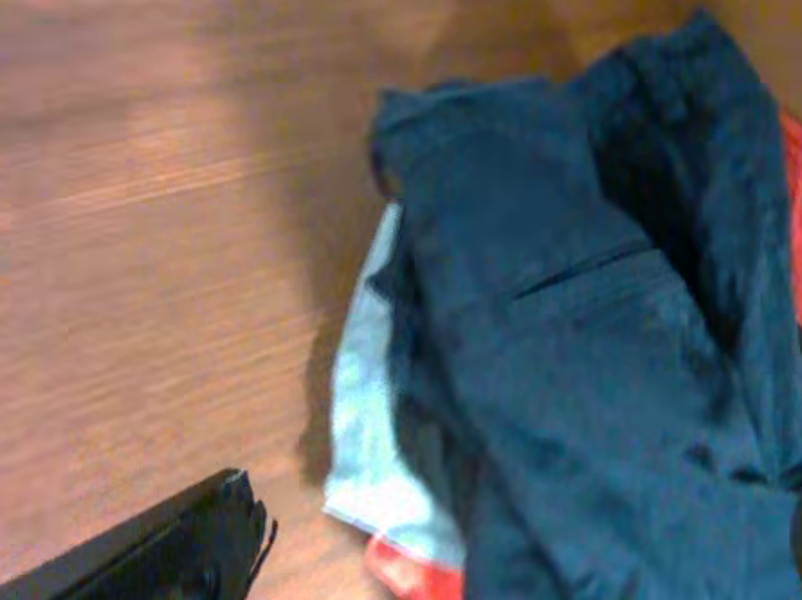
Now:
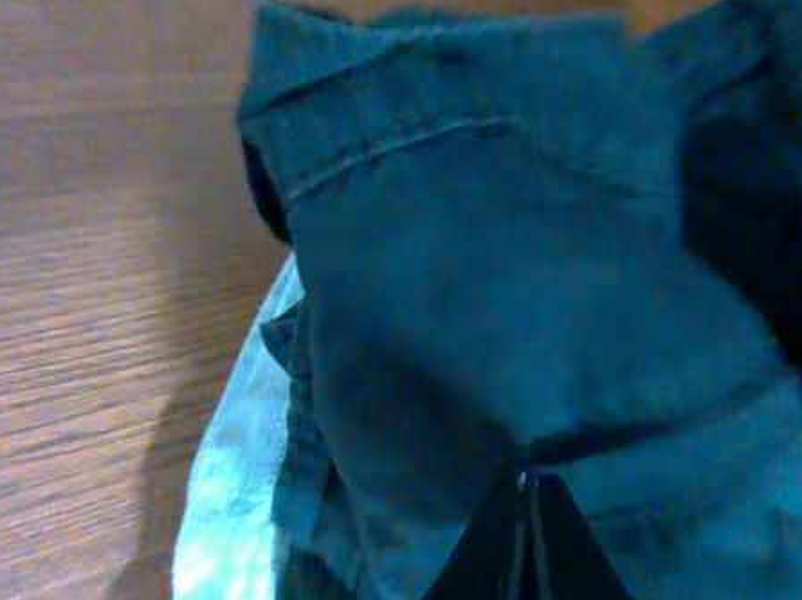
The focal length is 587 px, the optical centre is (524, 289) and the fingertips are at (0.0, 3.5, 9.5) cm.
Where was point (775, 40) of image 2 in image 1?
[641, 73]
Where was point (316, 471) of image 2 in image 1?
[405, 345]
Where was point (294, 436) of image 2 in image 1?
[394, 329]
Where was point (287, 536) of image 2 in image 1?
[394, 386]
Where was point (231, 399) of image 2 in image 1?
[351, 328]
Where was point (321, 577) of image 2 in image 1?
[415, 406]
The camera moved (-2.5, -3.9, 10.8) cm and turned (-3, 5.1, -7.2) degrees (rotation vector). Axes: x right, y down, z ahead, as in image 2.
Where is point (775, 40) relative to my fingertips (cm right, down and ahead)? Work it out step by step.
In image 1: (641, 73)
Lens distortion: small
With the camera's turn undone = (641, 73) rotated by (3, -5.1, 7.2) degrees = (617, 55)
Shift in x = 617 − 775 = -158 px
Pixels from centre = 617 − 524 = 93 px
Depth = (focal length × move right − pixels from centre × move ahead) ÷ shift = (587 × (-2.5) − 93 × 10.8) ÷ (-158) = (-1467.5 − 1004.4) ÷ (-158) = -2471.9 ÷ (-158) = 15.6 cm
Right of the camera = (x − centre x) × depth ÷ focal length = (775 − 524) × 15.6 ÷ 587 = 6.7 cm
Down from the camera = (y − centre y) × depth ÷ focal length = (40 − 289) × 15.6 ÷ 587 = -6.6 cm
From the fingertips = (right, down, depth) − fingertips = (6.7, -6.6, 15.6) − (0.0, 3.5, 9.5) = (6.7, -10.1, 6.1) cm
Between the fingers? no
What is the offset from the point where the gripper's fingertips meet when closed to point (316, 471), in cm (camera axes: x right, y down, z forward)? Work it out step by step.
In image 1: (405, 345)
Lens distortion: small
With the camera's turn undone = (405, 345) rotated by (3, -5.1, 7.2) degrees = (346, 296)
Shift in y = 296 − 471 = -175 px
Pixels from centre = 296 − 289 = 7 px
Depth = (focal length × move down − pixels from centre × move ahead) ÷ shift = (587 × (-3.9) − 7 × 10.8) ÷ (-175) = (-2289.3 − 75.6) ÷ (-175) = -2364.9 ÷ (-175) = 13.5 cm
Right of the camera = (x − centre x) × depth ÷ focal length = (316 − 524) × 13.5 ÷ 587 = -4.8 cm
Down from the camera = (y − centre y) × depth ÷ focal length = (471 − 289) × 13.5 ÷ 587 = 4.2 cm
From the fingertips = (right, down, depth) − fingertips = (-4.8, 4.2, 13.5) − (0.0, 3.5, 9.5) = (-4.8, 0.7, 4.0) cm
Between the fingers? no
